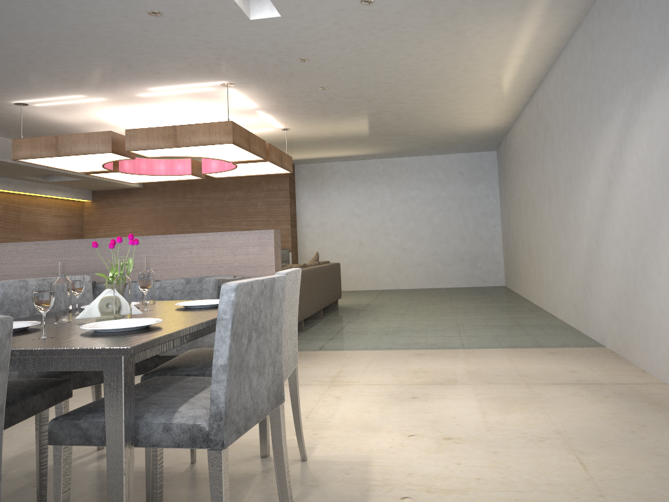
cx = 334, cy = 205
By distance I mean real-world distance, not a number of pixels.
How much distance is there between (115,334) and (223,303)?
33 cm

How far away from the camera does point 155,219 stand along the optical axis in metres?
11.3

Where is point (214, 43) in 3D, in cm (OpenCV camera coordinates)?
(-96, -129, 461)

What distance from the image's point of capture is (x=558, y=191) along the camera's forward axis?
5.70m

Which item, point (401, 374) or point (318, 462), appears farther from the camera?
point (401, 374)

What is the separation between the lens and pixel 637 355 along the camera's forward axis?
366 cm

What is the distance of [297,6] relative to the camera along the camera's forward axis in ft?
13.1

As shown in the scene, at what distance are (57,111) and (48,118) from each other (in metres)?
0.41

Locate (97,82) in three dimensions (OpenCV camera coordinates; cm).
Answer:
(-226, -117, 549)

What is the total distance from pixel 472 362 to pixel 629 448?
1.75 meters

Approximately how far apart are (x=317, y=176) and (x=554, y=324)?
21.2 ft

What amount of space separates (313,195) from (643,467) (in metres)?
9.43

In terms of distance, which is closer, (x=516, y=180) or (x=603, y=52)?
(x=603, y=52)

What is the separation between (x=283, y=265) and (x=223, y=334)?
4671mm

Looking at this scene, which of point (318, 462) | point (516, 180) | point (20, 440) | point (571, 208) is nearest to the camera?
point (318, 462)

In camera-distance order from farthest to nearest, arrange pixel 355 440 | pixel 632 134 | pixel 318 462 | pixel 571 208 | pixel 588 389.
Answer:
1. pixel 571 208
2. pixel 632 134
3. pixel 588 389
4. pixel 355 440
5. pixel 318 462

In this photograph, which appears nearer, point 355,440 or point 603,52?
point 355,440

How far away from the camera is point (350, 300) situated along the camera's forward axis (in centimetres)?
906

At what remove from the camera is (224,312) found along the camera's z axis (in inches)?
53.8

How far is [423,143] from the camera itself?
379 inches

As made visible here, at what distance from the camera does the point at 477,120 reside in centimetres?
800

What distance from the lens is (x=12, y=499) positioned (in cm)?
204

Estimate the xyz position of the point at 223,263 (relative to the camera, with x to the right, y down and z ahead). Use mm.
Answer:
(-937, 492, 4887)
